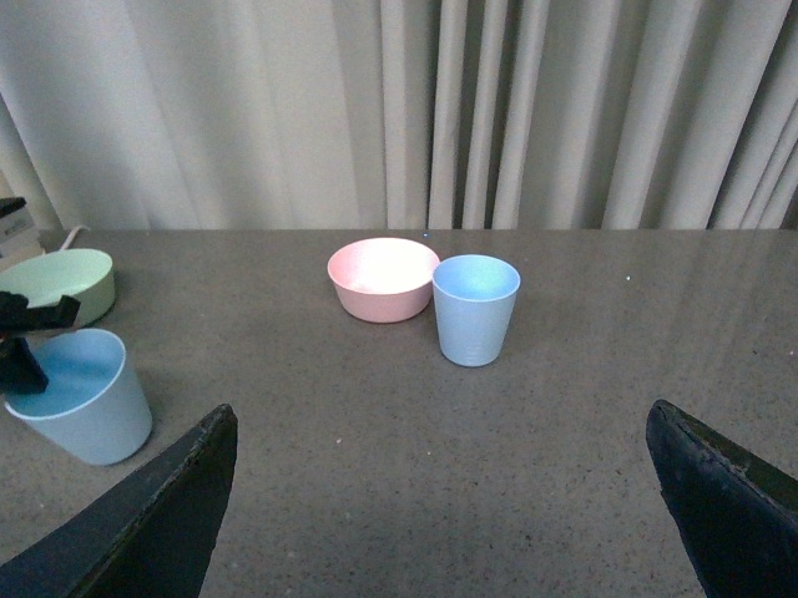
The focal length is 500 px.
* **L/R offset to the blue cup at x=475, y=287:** 2.5 inches to the right.
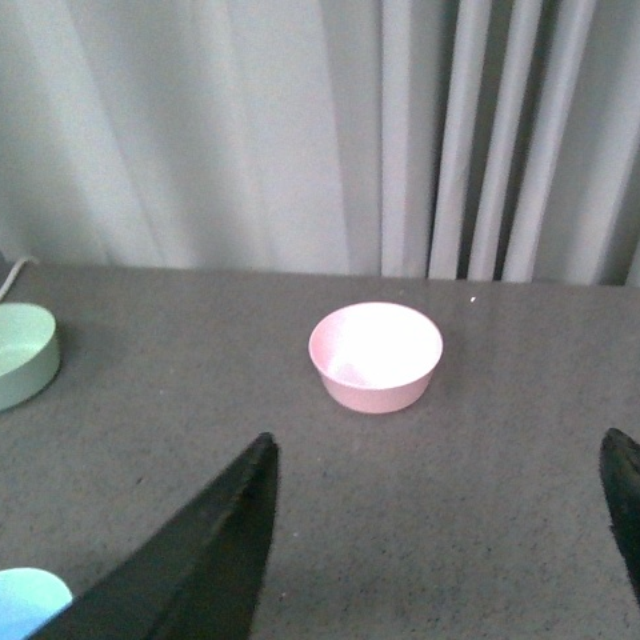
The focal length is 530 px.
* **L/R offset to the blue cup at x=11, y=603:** 8.1 inches to the left.
